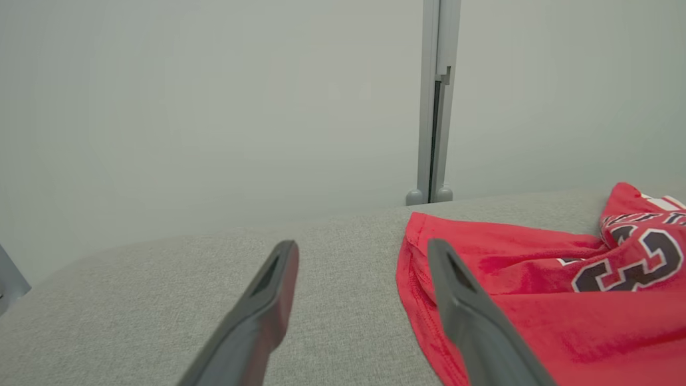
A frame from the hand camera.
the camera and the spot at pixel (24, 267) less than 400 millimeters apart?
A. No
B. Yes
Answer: A.
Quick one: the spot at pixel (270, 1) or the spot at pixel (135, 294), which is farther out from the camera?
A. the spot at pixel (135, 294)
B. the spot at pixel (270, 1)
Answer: B.
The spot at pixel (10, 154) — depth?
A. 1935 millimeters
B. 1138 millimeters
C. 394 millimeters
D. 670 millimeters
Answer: D.
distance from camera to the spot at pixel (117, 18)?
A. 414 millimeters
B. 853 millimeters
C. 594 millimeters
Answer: C.
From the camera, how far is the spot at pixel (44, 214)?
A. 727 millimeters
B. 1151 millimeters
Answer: A.
